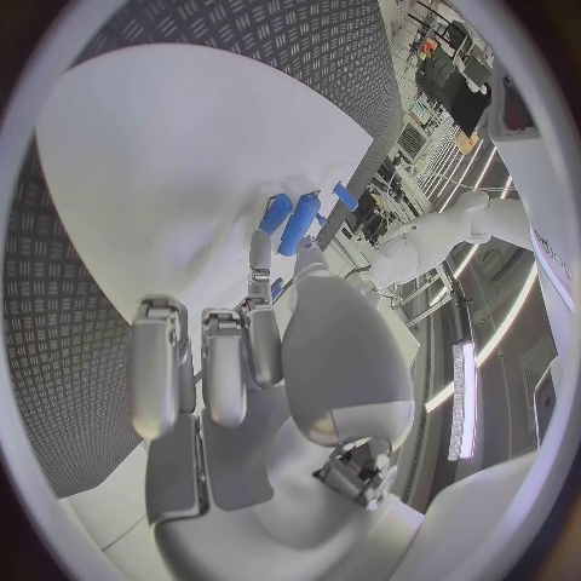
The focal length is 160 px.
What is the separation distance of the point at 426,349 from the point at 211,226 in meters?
2.73

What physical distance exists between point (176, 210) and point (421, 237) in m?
0.44

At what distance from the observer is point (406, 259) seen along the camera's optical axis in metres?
0.31

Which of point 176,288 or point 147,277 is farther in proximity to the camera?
point 176,288

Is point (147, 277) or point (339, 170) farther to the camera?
point (339, 170)

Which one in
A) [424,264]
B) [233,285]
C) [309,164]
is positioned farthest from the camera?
[424,264]

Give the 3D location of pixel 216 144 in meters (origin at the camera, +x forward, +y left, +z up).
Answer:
(0.065, 0.035, 0.059)

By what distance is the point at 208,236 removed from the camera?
4.16 inches

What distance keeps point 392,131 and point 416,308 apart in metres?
2.46

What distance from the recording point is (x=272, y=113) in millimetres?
75

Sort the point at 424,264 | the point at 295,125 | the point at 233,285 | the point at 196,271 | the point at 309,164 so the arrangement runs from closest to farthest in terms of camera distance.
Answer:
the point at 295,125 → the point at 196,271 → the point at 309,164 → the point at 233,285 → the point at 424,264

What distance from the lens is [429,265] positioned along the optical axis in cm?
29.7

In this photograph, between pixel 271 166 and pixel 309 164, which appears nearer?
pixel 271 166

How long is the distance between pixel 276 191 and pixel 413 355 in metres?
1.52

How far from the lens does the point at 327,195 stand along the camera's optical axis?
0.24 meters

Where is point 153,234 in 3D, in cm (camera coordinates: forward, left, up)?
(6.7, 6.9, 2.4)

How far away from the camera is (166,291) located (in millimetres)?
100

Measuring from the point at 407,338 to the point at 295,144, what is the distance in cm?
144.9

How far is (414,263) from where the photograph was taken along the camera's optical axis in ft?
1.00

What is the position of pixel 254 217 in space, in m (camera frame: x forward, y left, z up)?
(0.127, 0.024, 0.048)

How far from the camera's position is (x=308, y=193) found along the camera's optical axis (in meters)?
0.14

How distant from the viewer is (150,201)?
56mm
